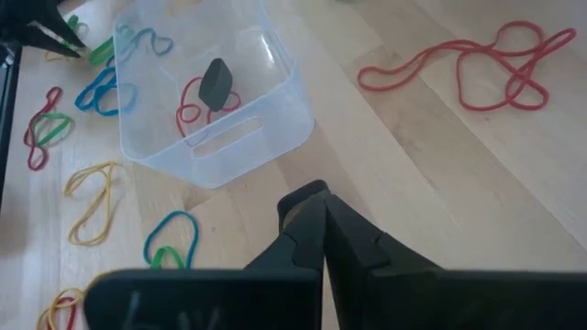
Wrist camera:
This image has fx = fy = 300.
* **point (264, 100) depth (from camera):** 18.9 cm
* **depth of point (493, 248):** 18.4 cm
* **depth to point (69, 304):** 26.1 cm
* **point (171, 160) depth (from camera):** 20.6 cm
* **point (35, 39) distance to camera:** 39.1 cm
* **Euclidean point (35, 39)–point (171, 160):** 35.7 cm
